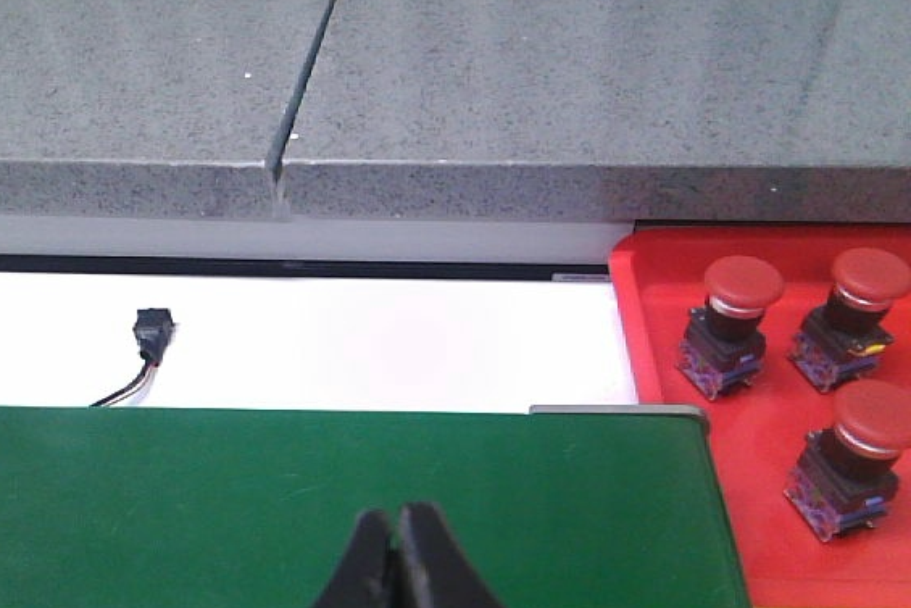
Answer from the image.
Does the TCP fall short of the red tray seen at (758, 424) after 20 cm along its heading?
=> yes
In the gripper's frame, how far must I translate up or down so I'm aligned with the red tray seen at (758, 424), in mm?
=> The up/down offset of the red tray seen at (758, 424) from the tool axis, in the gripper's own frame, is 116 mm down.
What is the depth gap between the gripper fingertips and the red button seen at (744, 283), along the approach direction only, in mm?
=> Approx. 291 mm.
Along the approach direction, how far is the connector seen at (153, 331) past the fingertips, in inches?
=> 14.2 in ahead.
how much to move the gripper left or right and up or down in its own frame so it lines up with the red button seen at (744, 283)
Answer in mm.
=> Shift 172 mm to the right and 36 mm down.
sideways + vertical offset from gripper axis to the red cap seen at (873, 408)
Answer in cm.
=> The in-plane displacement from the gripper axis to the red cap seen at (873, 408) amounts to 20.1 cm to the right and 7.1 cm down.
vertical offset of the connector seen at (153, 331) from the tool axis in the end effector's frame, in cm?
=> For the arm to point straight at the connector seen at (153, 331), its up/down shift in the end effector's frame is 8.7 cm down.
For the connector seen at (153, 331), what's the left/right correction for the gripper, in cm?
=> About 15.0 cm to the left.
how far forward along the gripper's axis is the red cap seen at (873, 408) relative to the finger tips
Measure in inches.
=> It's 8.5 in.
